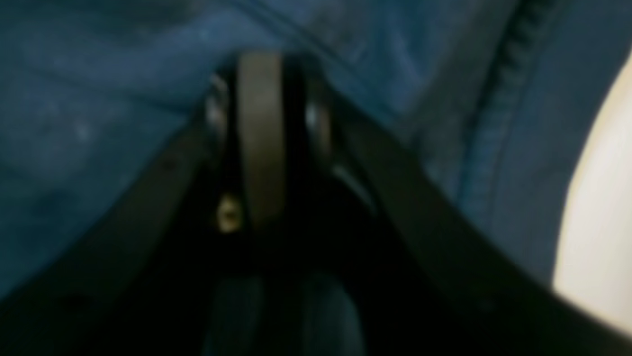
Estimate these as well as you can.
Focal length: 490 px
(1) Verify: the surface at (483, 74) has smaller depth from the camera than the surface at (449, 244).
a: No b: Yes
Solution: a
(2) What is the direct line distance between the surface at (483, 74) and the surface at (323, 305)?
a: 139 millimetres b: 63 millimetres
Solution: b
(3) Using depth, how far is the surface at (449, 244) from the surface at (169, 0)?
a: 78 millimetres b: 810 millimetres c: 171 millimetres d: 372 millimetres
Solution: a
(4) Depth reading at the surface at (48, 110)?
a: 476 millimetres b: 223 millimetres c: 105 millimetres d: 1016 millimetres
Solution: c
